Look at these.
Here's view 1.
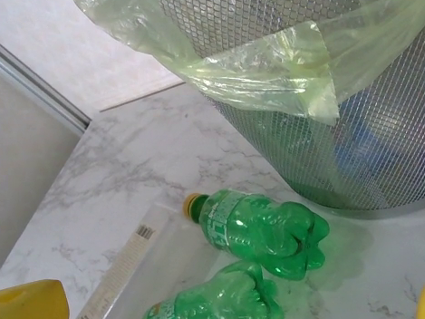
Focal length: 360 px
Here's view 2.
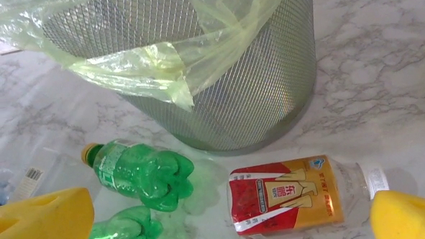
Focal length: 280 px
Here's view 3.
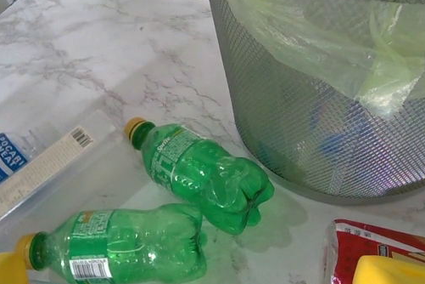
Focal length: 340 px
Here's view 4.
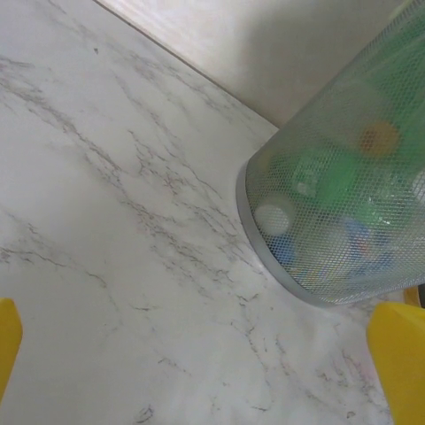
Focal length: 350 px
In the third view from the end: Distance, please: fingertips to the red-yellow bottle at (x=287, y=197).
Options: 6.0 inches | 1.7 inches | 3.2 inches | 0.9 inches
6.0 inches
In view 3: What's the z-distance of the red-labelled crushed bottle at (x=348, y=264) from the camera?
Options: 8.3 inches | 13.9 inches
8.3 inches
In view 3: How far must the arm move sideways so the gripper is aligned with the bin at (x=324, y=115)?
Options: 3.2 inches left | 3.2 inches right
3.2 inches right
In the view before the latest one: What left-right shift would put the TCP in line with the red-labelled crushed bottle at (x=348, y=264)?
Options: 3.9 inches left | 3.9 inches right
3.9 inches right
